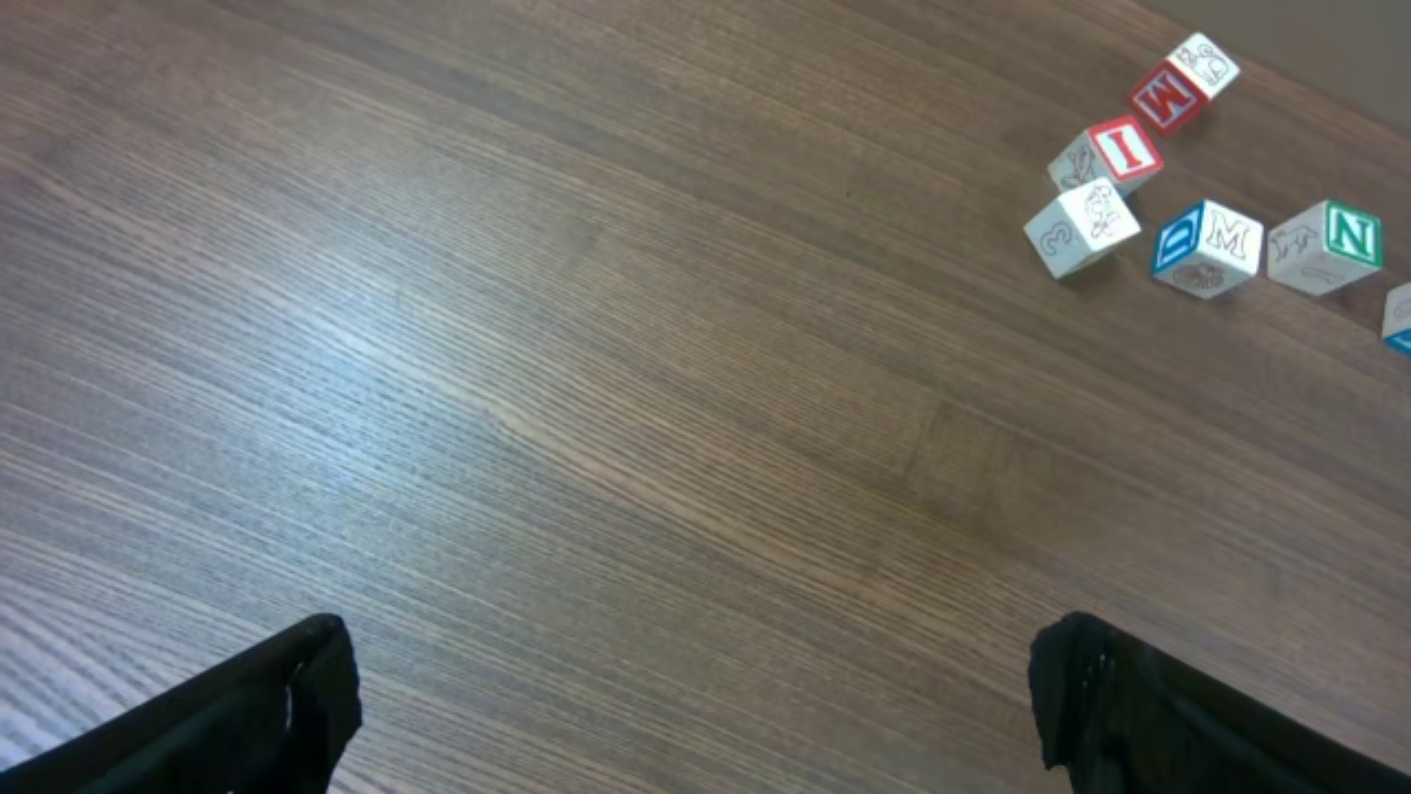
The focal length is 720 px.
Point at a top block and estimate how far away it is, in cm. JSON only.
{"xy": [1198, 69], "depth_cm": 35.0}
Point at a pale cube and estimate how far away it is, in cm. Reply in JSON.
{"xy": [1085, 223], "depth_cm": 31.3}
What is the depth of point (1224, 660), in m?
0.295
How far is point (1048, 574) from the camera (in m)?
0.293
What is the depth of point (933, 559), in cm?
28.7
